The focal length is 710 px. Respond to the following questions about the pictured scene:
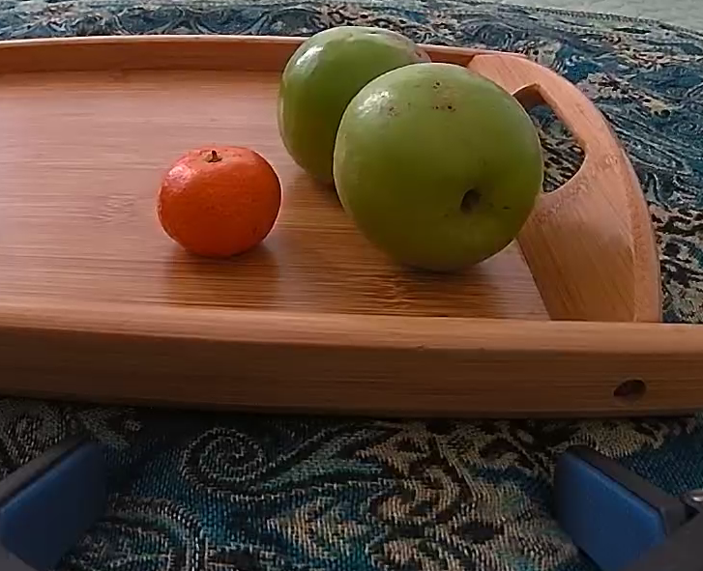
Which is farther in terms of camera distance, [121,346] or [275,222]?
[275,222]

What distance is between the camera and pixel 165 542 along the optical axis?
13.1 cm

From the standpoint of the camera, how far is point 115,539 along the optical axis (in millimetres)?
130

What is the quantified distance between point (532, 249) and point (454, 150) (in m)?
0.057

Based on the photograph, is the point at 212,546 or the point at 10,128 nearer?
the point at 212,546

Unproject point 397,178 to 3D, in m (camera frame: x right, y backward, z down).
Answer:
(0.012, -0.178, -0.027)

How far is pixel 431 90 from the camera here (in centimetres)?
17.9

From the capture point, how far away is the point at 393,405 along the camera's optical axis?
0.525 feet

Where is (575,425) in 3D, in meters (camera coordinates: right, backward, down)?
(0.054, -0.165, 0.033)

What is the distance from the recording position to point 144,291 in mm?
193

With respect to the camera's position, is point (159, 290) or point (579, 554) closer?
point (579, 554)

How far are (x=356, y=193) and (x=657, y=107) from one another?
0.878ft

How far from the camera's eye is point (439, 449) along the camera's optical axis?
0.159 meters

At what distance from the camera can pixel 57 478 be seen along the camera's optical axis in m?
0.110

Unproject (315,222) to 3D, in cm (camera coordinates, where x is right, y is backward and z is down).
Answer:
(-1.1, -22.9, -2.0)

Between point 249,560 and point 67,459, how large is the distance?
39 millimetres

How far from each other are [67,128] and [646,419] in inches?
9.80

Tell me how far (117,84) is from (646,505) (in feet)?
1.038

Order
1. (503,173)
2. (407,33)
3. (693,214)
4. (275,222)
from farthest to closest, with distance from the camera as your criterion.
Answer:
(407,33) → (693,214) → (275,222) → (503,173)

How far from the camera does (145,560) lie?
0.415 ft

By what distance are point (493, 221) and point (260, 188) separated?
0.212ft

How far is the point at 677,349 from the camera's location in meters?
0.154

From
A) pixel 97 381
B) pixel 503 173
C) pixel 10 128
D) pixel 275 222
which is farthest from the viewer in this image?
pixel 10 128
